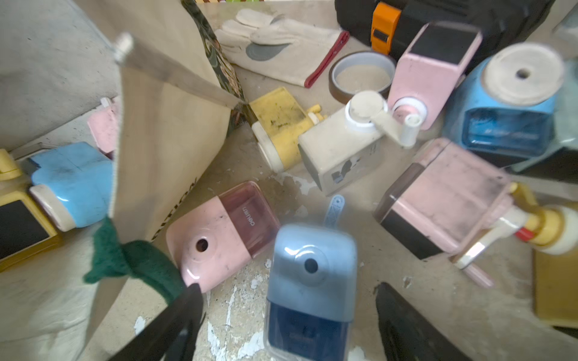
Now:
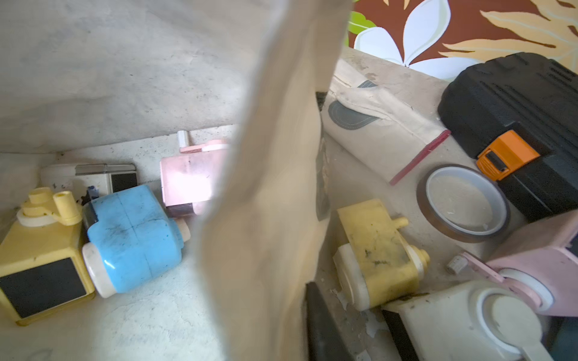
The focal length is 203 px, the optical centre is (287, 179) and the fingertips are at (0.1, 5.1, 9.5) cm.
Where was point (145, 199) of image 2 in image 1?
[85, 150]
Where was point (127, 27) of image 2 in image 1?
out of view
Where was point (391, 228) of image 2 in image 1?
[291, 101]
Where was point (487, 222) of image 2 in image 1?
[385, 84]
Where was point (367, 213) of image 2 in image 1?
[272, 97]
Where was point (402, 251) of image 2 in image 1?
[300, 113]
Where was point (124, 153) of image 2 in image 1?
[61, 140]
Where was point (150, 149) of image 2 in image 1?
[84, 127]
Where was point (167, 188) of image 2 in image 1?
[100, 140]
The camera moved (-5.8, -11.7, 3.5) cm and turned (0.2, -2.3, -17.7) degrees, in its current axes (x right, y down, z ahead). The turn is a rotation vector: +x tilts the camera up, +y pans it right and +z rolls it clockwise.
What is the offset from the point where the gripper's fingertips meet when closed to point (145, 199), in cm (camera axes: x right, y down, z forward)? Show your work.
Same point in image 1: (85, 150)
Lens distortion: small
Without the rotation = (85, 150) rotated by (-0.2, 2.3, 17.7) degrees = (118, 95)
Shift in y = 95 − 199 = -104 px
Pixels from centre = 95 − 179 = -84 px
Depth = (focal length × move down − pixels from centre × move ahead) ÷ shift = (203 × (-11.7) − (-84) × 3.5) ÷ (-104) = (-2375.1 − (-294)) ÷ (-104) = -2081.1 ÷ (-104) = 20.0 cm
Right of the camera ≈ -14.1 cm
Down from the camera ≈ 1.8 cm
From the fingertips = (right, down, depth) − fingertips = (-14.1, 1.8, 20.0) − (0.1, 5.1, 9.5) = (-14.2, -3.3, 10.5) cm
Between the fingers? no
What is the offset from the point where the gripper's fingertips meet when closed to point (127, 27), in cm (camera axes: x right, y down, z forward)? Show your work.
Same point in image 1: out of view, so can't triangulate
Depth by eye ≈ 12.7 cm
Right of the camera ≈ -10.1 cm
Down from the camera ≈ -8.9 cm
From the fingertips = (right, down, depth) − fingertips = (-10.1, -8.9, 12.7) − (0.1, 5.1, 9.5) = (-10.2, -14.0, 3.2) cm
Between the fingers? no
